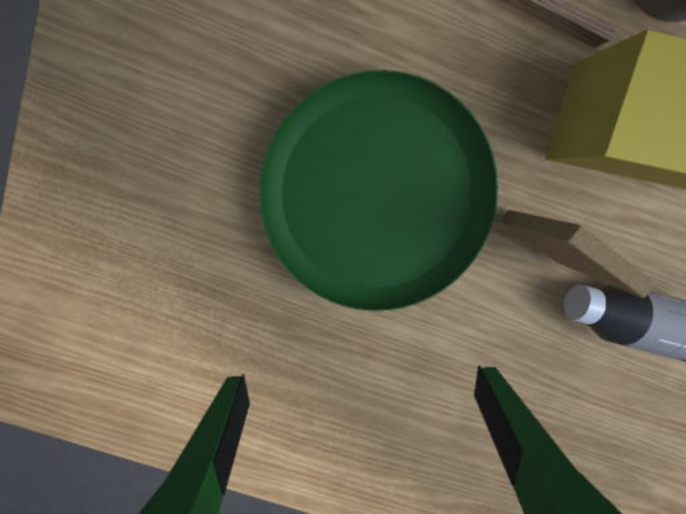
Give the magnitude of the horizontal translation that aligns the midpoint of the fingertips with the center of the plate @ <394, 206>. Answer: Approx. 6 centimeters.
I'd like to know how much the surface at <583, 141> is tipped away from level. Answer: Approx. 90 degrees.
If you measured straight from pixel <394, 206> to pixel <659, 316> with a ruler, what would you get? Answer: Approx. 22 centimeters.
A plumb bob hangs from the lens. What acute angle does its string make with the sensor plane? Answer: Approx. 77 degrees.
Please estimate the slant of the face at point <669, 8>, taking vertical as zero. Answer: Approx. 5 degrees.
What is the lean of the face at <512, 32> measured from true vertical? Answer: Approx. 90 degrees.
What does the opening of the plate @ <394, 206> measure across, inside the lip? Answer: Approx. 18 centimeters.
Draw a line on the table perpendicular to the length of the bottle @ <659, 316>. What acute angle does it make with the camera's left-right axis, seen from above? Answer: Approx. 71 degrees.
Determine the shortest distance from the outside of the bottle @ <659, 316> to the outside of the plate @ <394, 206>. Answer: Approx. 9 centimeters.
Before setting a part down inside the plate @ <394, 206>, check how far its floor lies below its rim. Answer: Approx. 2 centimeters.
